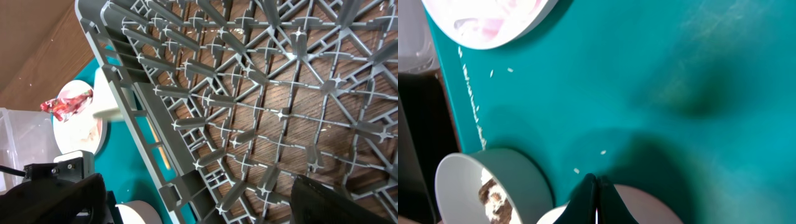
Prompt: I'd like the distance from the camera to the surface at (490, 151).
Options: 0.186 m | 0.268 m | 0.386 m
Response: 0.186 m

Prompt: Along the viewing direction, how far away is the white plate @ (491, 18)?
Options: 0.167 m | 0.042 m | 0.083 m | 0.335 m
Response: 0.167 m

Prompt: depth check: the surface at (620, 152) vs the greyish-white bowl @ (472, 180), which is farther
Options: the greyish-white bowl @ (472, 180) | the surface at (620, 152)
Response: the greyish-white bowl @ (472, 180)

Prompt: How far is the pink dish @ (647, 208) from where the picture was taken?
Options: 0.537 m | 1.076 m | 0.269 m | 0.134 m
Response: 0.134 m

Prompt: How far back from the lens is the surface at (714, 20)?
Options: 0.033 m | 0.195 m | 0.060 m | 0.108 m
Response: 0.108 m

